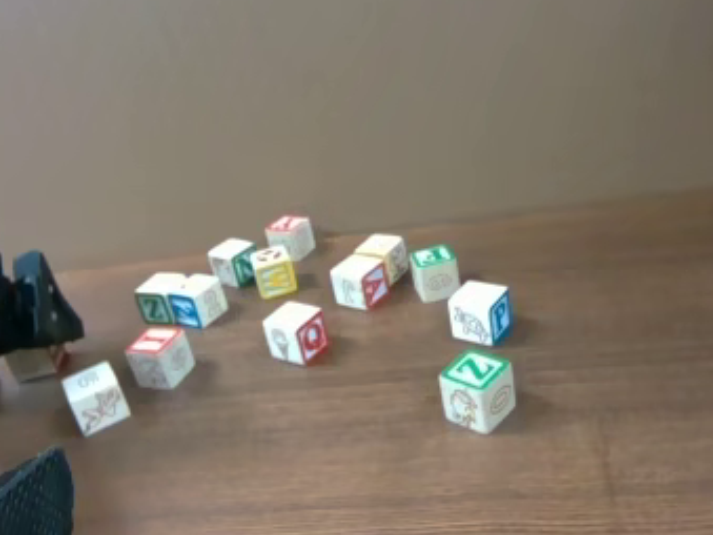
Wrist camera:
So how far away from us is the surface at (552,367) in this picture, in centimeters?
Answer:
41.3 cm
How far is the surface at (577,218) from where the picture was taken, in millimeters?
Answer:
589 mm
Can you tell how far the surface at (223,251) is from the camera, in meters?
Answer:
0.594 m
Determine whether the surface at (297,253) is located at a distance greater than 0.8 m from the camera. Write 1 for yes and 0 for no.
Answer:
0
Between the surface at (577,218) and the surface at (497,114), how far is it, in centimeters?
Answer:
11.5 cm
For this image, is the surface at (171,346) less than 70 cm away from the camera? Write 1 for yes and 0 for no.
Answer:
1
